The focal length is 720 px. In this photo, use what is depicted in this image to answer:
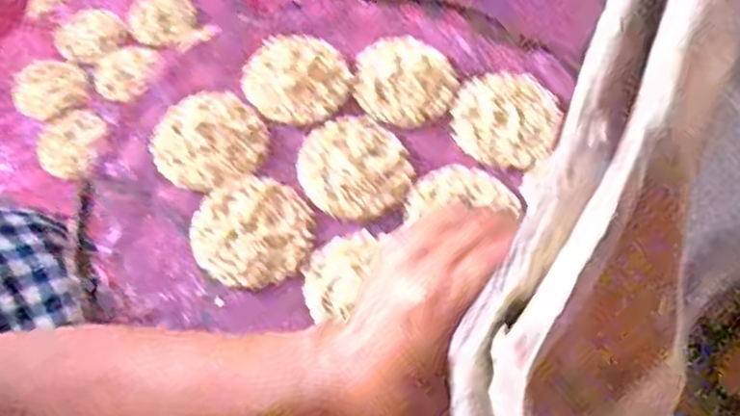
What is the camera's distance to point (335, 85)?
530mm

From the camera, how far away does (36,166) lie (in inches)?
29.86

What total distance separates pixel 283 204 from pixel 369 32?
0.193 m

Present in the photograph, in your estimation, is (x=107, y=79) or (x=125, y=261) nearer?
(x=125, y=261)

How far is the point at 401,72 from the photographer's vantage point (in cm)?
53.7

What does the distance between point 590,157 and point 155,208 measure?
341 millimetres

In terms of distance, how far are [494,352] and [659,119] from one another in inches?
3.33

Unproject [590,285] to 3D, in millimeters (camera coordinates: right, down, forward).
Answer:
(64, 23, 209)

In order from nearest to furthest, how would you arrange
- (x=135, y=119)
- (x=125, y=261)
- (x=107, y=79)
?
(x=125, y=261) < (x=135, y=119) < (x=107, y=79)

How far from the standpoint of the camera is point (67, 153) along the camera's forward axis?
30.08 inches

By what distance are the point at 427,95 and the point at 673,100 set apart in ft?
1.105

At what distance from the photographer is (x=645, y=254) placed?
0.705ft

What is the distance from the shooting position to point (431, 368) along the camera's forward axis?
24.4 cm

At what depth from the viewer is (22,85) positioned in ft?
2.581

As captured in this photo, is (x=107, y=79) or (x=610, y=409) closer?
(x=610, y=409)

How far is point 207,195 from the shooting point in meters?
0.485

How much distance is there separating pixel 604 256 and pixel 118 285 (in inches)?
13.37

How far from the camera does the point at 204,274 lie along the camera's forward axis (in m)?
0.469

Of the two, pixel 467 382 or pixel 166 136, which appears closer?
pixel 467 382

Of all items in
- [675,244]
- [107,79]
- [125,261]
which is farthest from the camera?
[107,79]

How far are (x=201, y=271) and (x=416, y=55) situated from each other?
23.0cm

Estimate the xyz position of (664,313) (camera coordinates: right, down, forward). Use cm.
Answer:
(9.0, 3.2, 22.0)

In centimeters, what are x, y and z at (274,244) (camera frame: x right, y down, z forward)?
(-6.3, 2.4, 47.1)
